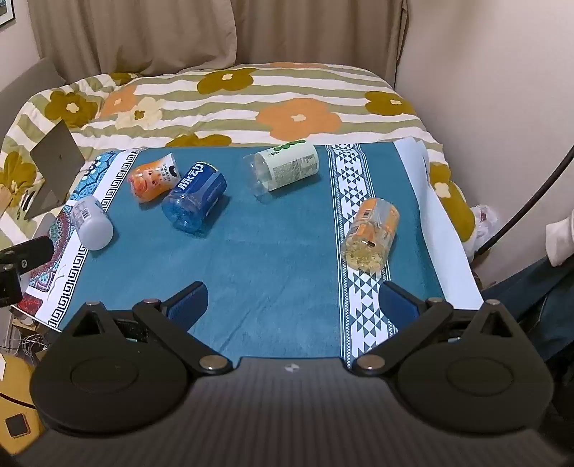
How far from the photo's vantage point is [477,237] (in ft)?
2.244

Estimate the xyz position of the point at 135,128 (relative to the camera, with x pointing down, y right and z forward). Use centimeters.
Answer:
(-37.2, -61.7, 88.5)

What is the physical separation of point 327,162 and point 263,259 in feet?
0.714

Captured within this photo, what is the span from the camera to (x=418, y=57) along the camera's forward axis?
99.7 cm

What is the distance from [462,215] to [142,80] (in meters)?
1.499

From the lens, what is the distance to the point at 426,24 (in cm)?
84.2

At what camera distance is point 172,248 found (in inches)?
13.93

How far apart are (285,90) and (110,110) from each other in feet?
2.803

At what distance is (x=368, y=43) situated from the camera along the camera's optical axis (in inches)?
47.91

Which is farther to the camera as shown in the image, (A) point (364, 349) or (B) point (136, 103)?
(B) point (136, 103)

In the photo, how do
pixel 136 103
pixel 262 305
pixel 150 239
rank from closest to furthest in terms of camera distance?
pixel 262 305
pixel 150 239
pixel 136 103

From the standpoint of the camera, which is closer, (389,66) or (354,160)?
(354,160)

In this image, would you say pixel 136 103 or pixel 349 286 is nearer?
pixel 349 286

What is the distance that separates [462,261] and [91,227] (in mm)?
502

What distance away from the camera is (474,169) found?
0.773 m

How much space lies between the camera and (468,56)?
2.150 feet

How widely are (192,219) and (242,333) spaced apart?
0.535ft

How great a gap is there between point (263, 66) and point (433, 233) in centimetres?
117.9

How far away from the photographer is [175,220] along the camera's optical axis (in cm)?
35.8

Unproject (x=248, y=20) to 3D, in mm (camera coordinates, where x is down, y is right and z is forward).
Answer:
(-1072, -226, 1113)

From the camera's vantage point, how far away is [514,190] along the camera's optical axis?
1.899 feet

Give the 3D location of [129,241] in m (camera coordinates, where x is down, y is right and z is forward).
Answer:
(0.029, -0.248, 0.358)

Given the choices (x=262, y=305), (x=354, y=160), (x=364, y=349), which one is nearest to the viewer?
(x=364, y=349)
